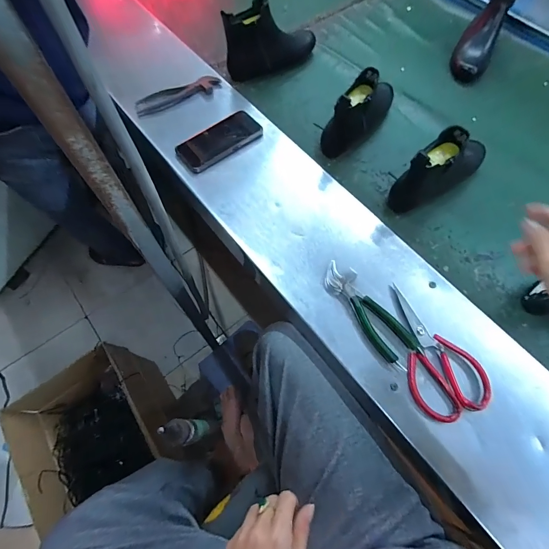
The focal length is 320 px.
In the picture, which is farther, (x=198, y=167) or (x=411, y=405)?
(x=198, y=167)

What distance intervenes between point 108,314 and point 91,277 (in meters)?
0.177

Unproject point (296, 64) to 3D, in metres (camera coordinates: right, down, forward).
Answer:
(0.055, -0.523, 0.791)

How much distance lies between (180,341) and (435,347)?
1013 millimetres

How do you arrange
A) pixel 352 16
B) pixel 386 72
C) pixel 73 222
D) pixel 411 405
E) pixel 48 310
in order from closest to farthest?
pixel 411 405
pixel 386 72
pixel 352 16
pixel 73 222
pixel 48 310

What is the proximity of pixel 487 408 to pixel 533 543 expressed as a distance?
0.491 feet

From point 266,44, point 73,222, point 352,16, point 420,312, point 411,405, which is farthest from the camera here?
point 73,222

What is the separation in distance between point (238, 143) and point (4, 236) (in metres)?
1.105

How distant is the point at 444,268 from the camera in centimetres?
56.7

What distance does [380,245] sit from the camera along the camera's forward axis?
0.553 m

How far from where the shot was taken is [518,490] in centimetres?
40.7

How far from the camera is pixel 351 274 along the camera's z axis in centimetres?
52.0

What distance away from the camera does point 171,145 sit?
0.651 metres

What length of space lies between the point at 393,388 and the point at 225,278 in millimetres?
965

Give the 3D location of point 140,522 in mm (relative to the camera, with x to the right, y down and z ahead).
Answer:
(-202, 375, 479)

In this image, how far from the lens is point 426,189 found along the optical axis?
57.9cm

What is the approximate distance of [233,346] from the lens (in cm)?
97.6

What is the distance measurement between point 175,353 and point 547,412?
1.127 metres

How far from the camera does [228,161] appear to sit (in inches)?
24.96

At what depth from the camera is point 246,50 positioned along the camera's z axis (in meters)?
0.702

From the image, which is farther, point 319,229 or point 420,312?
point 319,229

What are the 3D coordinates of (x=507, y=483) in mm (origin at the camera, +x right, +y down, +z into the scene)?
(300, 270, 409)

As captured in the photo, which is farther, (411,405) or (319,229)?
(319,229)
